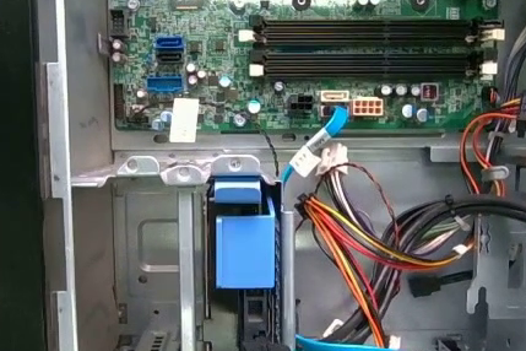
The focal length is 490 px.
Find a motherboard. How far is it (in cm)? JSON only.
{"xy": [266, 0], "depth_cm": 30.3}
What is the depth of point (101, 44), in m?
0.29
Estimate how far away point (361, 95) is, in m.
0.31
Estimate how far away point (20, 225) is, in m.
0.16
